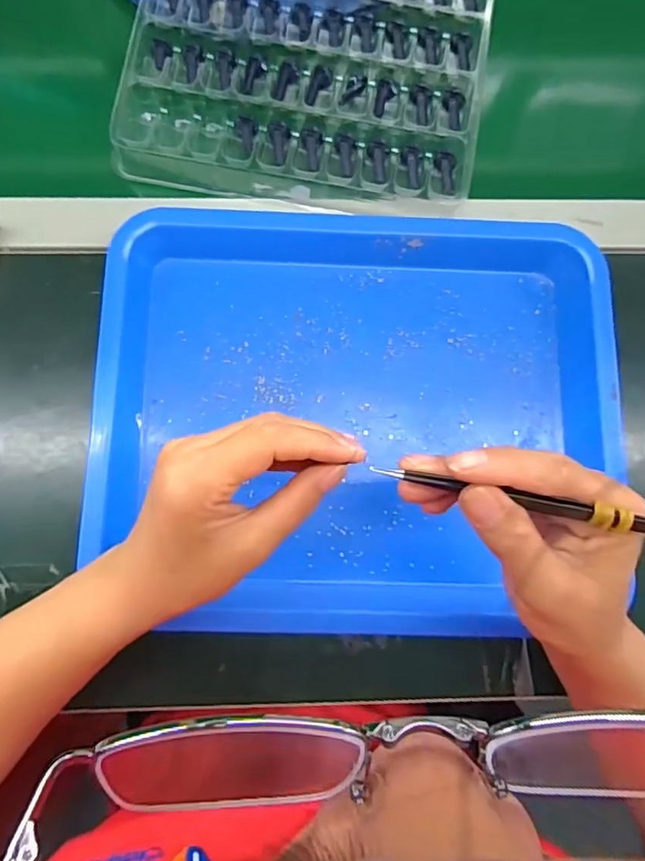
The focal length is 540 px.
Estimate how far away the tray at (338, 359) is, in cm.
35.0
